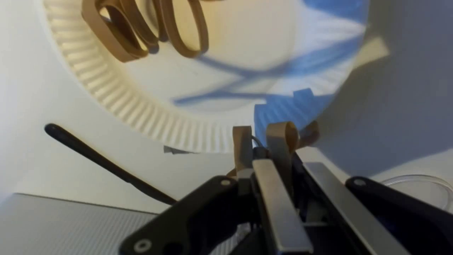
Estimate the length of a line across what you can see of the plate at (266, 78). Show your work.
Actual span ~ 21.3 cm
Edge pixels: (73, 76), (347, 76)
Apparent span = 347 - 73 = 274 px
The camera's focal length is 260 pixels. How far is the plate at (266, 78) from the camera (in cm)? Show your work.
Depth = focal length * actual span / apparent span = 260 * 21.3 / 274 = 20.2 cm
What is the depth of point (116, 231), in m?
0.357
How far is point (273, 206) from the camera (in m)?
0.094
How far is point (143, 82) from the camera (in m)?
0.229
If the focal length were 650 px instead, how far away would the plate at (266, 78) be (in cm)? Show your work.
Depth = focal length * actual span / apparent span = 650 * 21.3 / 274 = 50.5 cm
